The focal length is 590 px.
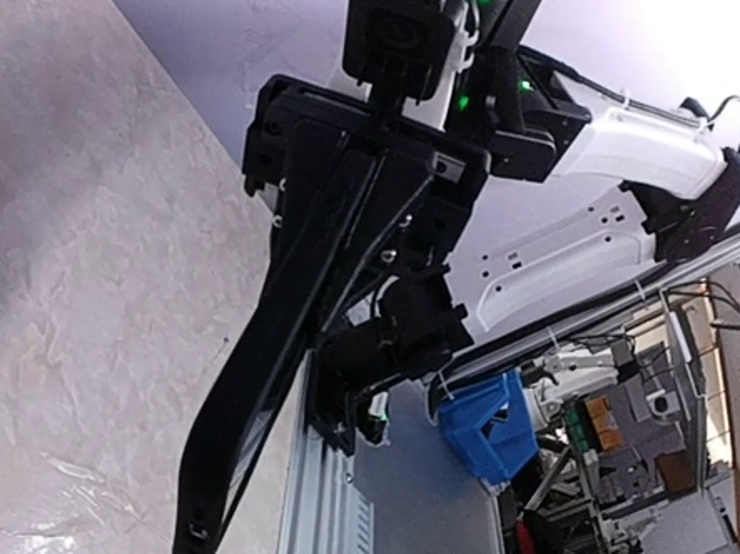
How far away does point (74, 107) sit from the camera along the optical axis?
392mm

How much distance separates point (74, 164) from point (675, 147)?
1.446 feet

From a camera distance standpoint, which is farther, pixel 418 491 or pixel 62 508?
pixel 418 491

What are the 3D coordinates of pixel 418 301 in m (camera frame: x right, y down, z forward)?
(0.045, 0.022, 0.544)

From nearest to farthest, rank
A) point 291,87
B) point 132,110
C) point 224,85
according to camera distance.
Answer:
point 291,87
point 132,110
point 224,85

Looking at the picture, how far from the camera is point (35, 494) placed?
228mm

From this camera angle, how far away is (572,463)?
3.82 metres

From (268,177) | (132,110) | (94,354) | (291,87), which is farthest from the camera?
(132,110)

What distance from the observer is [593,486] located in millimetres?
3623

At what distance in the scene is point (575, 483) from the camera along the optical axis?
3.71 meters

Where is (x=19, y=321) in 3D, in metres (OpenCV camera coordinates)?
(-0.180, 0.021, 0.266)

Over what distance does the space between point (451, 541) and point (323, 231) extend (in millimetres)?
634

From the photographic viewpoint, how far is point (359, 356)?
1.866 ft

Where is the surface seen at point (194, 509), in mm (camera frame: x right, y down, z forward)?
(-41, 55, 129)

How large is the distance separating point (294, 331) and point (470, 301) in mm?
398

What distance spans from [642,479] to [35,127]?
399.8cm

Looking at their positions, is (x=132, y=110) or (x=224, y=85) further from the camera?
(x=224, y=85)

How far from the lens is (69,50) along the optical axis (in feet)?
1.37

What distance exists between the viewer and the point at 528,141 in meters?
0.32

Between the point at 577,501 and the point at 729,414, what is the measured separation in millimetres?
1702

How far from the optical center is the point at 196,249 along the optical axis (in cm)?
46.9

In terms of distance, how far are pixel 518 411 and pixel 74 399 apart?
0.83m

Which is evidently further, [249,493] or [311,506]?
[311,506]
